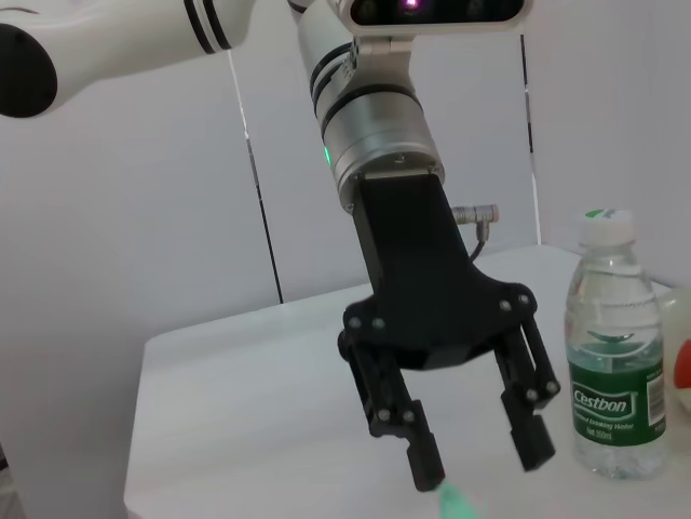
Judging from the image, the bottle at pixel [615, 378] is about 18 cm long.
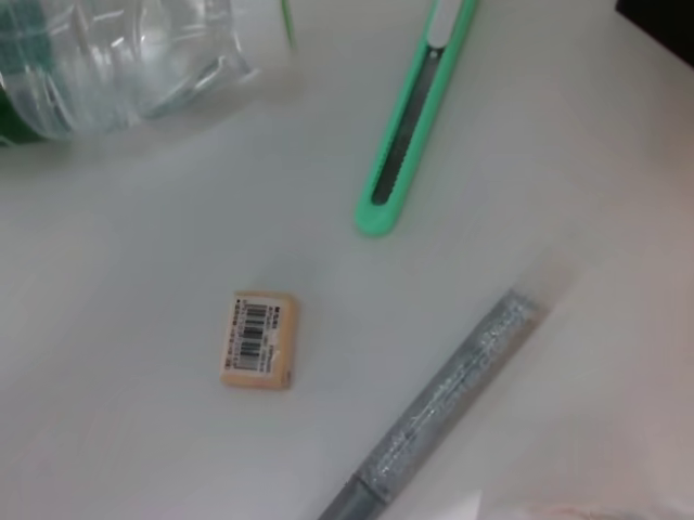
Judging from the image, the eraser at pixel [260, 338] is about 3 cm long.
